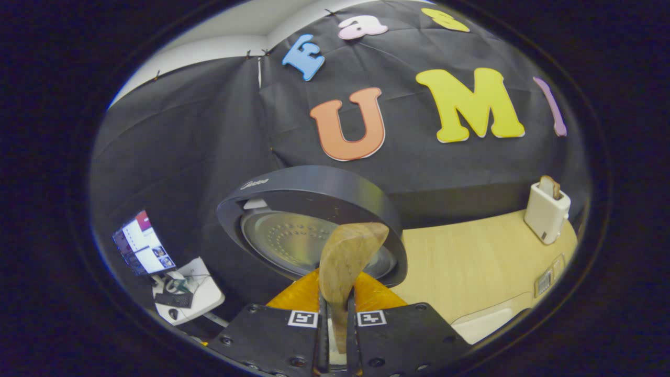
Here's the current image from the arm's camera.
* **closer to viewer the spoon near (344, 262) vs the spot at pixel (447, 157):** the spoon near (344, 262)
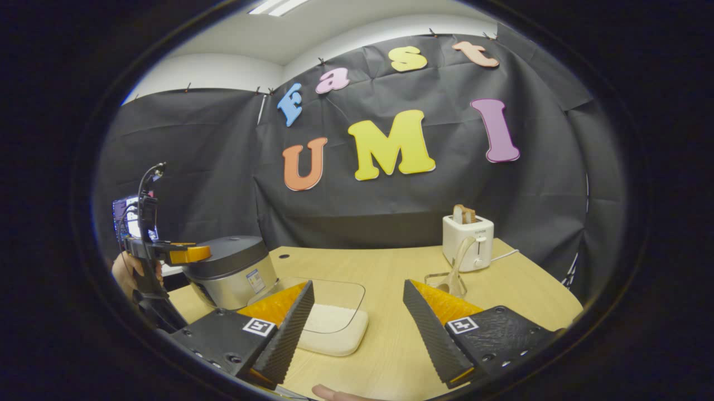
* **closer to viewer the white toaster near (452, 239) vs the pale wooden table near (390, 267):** the white toaster
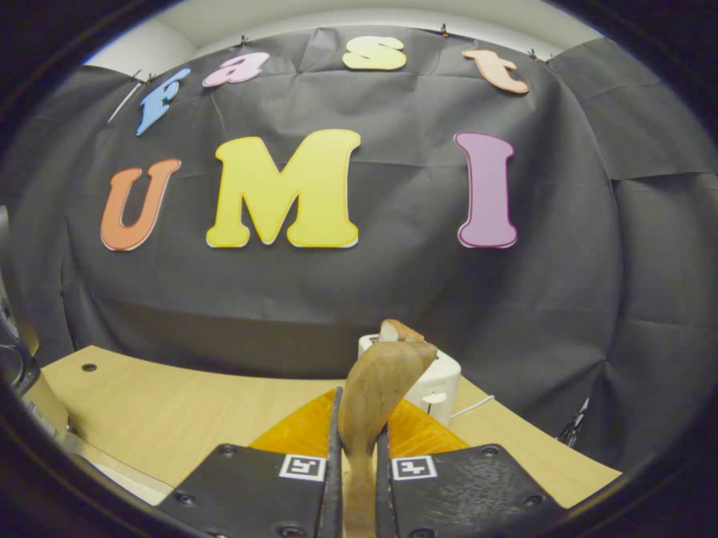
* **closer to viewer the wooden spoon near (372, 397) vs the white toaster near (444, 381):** the wooden spoon
